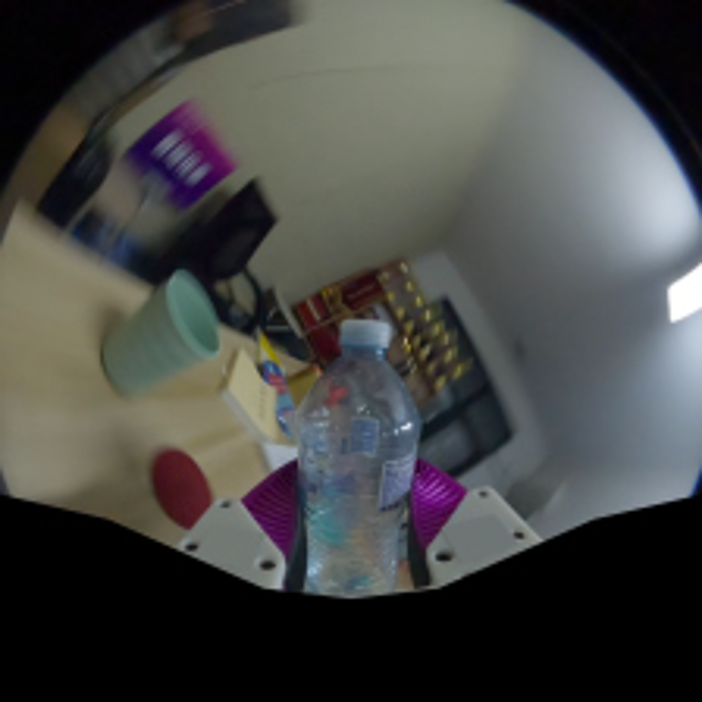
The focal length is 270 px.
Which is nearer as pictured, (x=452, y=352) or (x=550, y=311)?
(x=550, y=311)

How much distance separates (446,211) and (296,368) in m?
2.668

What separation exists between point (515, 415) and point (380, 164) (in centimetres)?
366.9

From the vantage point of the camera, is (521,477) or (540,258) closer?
(540,258)

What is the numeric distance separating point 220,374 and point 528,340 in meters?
3.482

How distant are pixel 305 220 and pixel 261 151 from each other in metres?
0.847

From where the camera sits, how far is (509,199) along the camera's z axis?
6.805 feet

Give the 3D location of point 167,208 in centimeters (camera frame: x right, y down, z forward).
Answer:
(-108.5, -82.7, 115.6)

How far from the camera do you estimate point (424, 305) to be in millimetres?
3459

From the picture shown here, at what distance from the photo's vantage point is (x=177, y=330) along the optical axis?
0.616ft

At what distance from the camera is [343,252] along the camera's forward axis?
2.749 m

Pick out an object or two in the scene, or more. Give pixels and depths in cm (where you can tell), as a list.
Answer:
- light tabletop (64, 314)
- pale green cup (164, 333): 18.8 cm

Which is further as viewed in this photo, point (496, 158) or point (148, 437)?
point (496, 158)

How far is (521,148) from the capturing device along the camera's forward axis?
151.0 cm

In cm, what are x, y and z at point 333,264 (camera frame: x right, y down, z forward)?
(-20.8, -92.9, 290.6)

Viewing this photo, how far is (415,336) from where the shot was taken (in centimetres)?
338.6

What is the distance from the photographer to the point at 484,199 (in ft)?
7.894

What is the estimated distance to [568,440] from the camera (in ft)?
8.900
